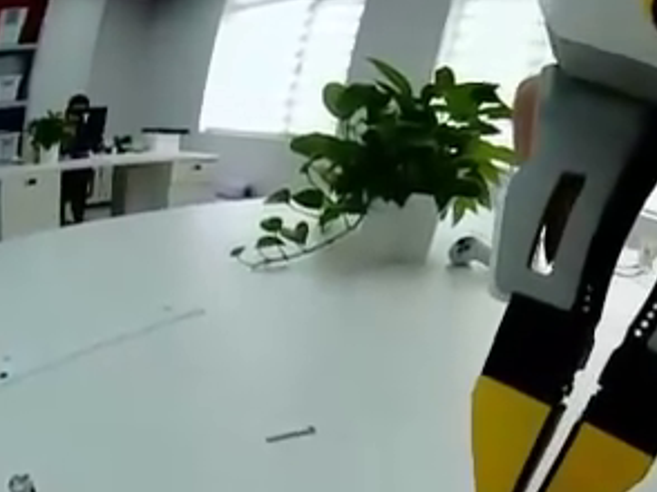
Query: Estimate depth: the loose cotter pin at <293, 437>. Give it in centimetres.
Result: roughly 32.3 centimetres
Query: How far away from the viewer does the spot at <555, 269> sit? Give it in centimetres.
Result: roughly 10.3 centimetres
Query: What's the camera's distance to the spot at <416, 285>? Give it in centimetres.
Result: roughly 72.4 centimetres
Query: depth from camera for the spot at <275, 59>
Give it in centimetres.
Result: roughly 363.8 centimetres
